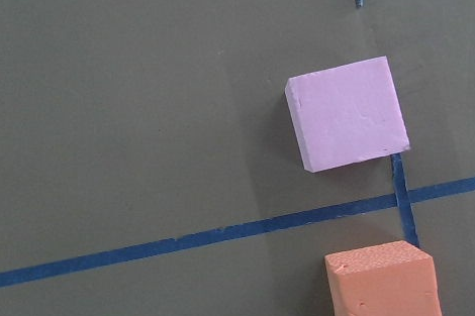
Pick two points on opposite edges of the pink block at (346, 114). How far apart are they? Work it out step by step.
Real size ≈ 5.8 cm
Endpoints: (335, 68), (357, 161)
Size in pixels = √((357 − 335)² + (161 − 68)²) = 96 px
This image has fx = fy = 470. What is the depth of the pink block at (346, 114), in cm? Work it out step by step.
Depth = focal length × real size ÷ size in pixels = 470 × 5.8 ÷ 96 = 28.4 cm
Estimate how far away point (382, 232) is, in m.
0.34
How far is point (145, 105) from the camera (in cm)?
33.8
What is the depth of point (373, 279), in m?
0.28
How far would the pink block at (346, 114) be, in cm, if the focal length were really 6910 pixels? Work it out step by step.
Depth = focal length × real size ÷ size in pixels = 6910 × 5.8 ÷ 96 = 417.5 cm
